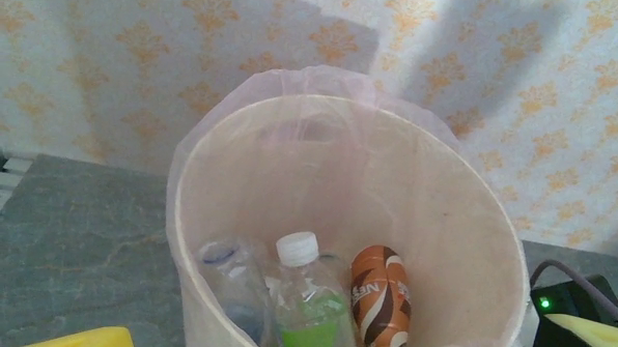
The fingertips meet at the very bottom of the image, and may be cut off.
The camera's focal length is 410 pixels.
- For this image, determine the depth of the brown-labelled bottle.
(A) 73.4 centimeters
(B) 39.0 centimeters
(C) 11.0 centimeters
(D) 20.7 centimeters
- B
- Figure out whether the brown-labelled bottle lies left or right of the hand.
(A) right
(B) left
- A
